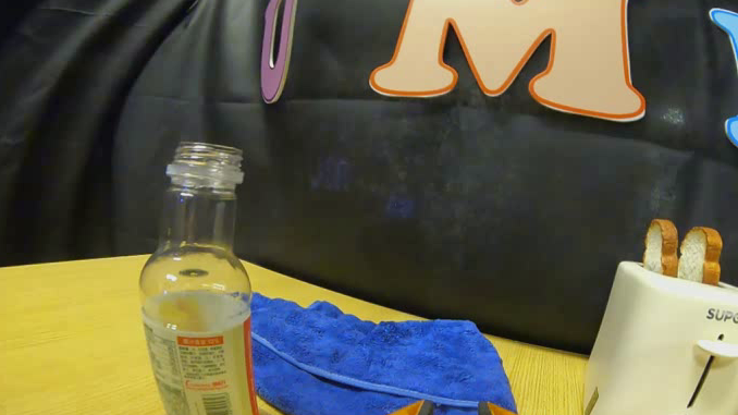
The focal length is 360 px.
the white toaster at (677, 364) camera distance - 13.8 cm
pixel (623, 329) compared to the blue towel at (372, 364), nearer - pixel (623, 329)
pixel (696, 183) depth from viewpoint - 29.3 cm
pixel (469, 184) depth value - 45.3 cm
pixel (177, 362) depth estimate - 14.2 cm
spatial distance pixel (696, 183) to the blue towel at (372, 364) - 45.6 cm
